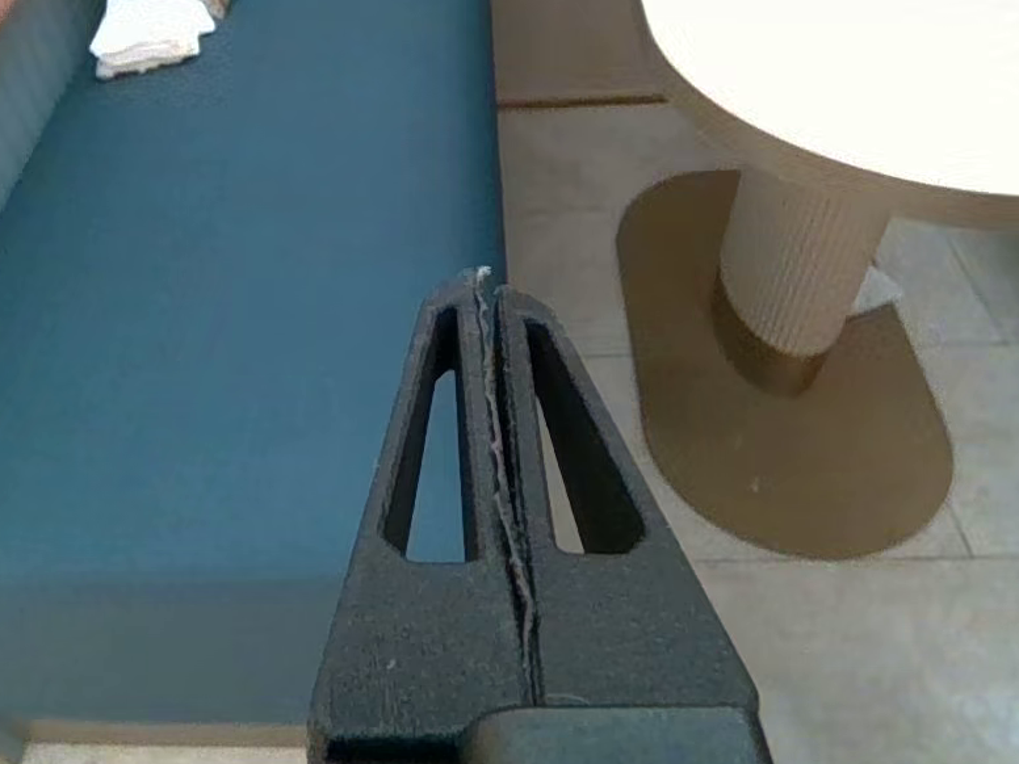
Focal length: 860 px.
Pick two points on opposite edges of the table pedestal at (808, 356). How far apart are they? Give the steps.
Physical size ~ 41.5 cm
Edge pixels: (641, 398), (905, 332)
Apparent size = sqrt((905 - 641)**2 + (398 - 332)**2) = 272 px
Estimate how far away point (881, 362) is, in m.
1.226
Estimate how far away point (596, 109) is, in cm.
168.0
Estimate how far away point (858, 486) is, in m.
1.098
